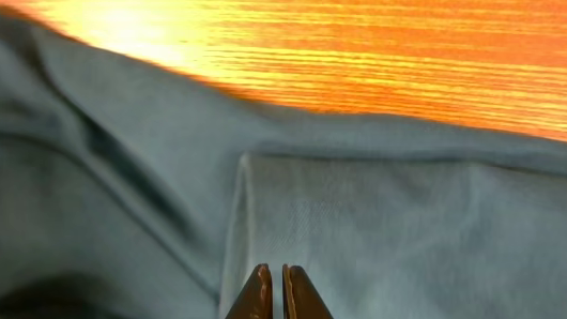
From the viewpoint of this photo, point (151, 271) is 199 mm away.
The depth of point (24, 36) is 194 mm.
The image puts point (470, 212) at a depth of 164 mm.
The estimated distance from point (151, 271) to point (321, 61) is 150 mm.
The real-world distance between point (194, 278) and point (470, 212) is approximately 147 mm.
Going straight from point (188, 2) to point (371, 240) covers 159 mm.
